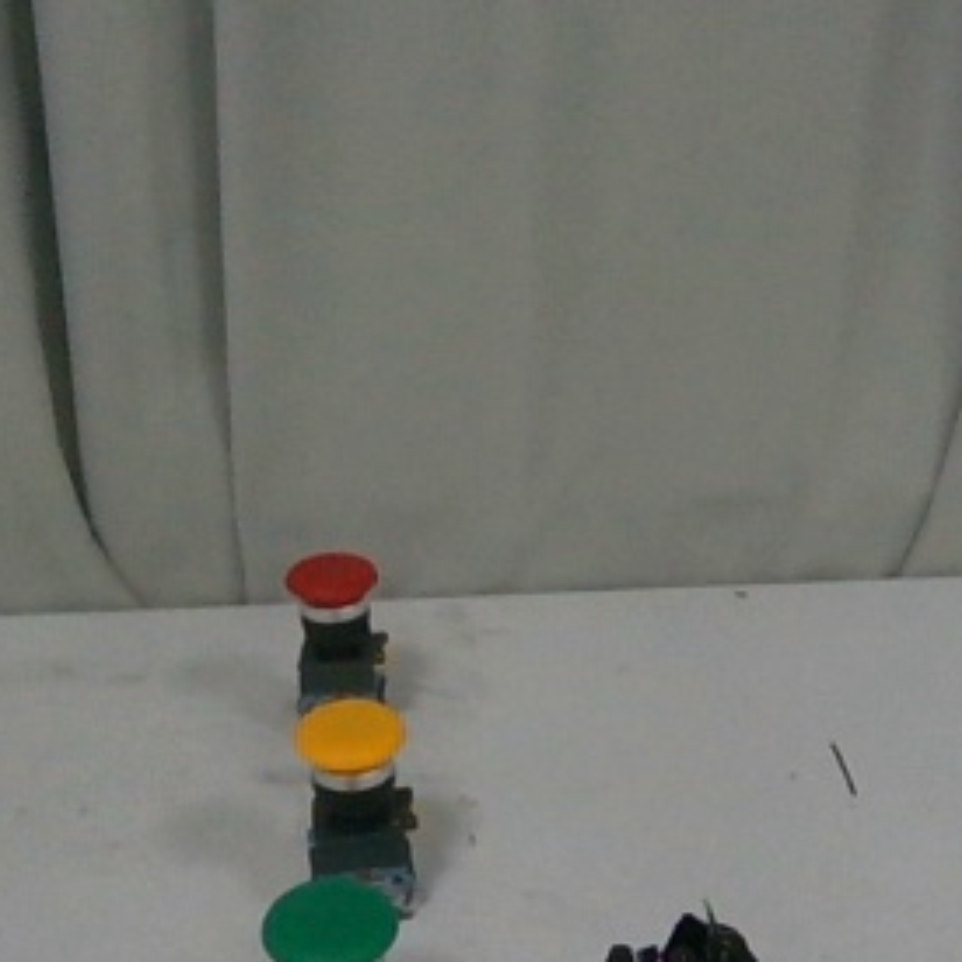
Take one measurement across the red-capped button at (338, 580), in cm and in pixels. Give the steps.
Real span ≈ 3.7 cm
Endpoints: (285, 580), (376, 580)
Span in pixels = 376 − 285 = 91 px
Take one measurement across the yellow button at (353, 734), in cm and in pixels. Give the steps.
Real span ≈ 3.6 cm
Endpoints: (295, 734), (404, 734)
Span in pixels = 404 − 295 = 109 px
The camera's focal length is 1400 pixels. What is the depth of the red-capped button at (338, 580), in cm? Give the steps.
Distance from the camera = focal length × real span ÷ span in pixels = 1400 × 3.7 ÷ 91 = 56.9 cm
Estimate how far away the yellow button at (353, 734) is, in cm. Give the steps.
Distance from the camera = focal length × real span ÷ span in pixels = 1400 × 3.6 ÷ 109 = 46.2 cm
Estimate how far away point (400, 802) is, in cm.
49.3
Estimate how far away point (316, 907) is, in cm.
39.1
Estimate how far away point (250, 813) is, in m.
0.558
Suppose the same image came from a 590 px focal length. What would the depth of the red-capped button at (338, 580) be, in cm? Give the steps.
Distance from the camera = focal length × real span ÷ span in pixels = 590 × 3.7 ÷ 91 = 24.0 cm
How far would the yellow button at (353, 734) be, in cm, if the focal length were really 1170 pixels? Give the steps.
Distance from the camera = focal length × real span ÷ span in pixels = 1170 × 3.6 ÷ 109 = 38.6 cm
